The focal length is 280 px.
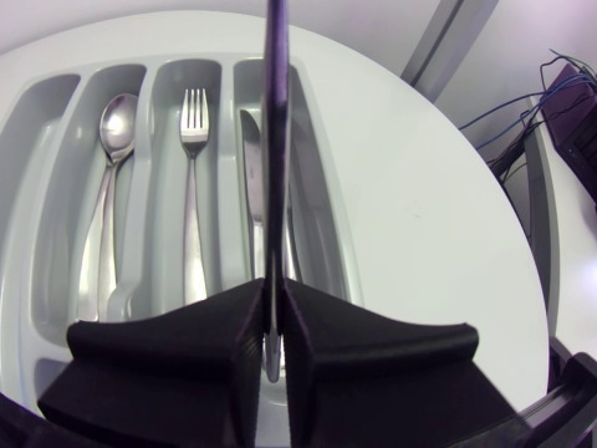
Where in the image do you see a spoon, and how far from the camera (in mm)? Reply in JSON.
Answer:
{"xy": [113, 137], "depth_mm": 192}

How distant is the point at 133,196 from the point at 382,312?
20.0cm

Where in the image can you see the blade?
[277, 148]

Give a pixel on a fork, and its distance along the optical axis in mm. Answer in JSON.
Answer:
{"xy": [192, 137], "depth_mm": 216}

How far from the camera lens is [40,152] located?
18.4 centimetres

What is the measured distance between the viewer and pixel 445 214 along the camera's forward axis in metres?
0.261

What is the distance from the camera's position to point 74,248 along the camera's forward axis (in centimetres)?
15.9

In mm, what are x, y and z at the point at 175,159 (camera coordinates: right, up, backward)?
(-100, 52, -213)

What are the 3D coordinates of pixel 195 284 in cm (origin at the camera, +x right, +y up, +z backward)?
(-6.7, -4.1, -17.6)

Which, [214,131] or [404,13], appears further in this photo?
[404,13]

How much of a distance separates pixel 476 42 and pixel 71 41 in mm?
869

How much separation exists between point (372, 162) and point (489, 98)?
0.724 meters

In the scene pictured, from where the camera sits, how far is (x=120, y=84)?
0.193m

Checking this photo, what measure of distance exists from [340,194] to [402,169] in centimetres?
13.4

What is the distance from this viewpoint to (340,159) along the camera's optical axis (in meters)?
0.259

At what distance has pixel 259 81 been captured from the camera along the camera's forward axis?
0.234 metres

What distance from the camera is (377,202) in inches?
9.72

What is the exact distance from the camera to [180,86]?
0.216m

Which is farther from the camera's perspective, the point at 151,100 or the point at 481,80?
the point at 481,80
